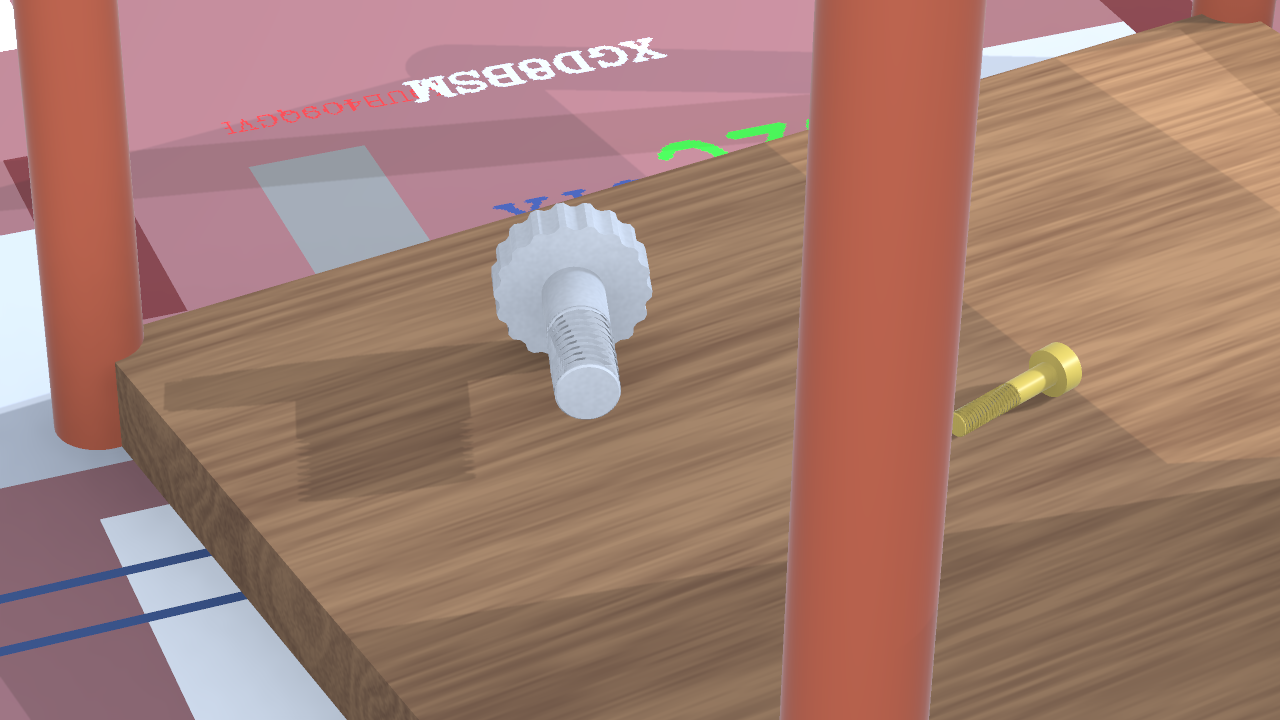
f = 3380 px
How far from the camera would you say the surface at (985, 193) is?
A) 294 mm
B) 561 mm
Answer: B
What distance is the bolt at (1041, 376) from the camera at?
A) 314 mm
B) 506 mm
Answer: B
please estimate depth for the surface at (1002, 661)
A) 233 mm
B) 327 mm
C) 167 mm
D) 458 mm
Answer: D
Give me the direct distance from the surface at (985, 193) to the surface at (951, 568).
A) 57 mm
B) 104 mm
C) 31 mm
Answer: B
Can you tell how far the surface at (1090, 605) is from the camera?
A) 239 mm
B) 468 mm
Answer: B
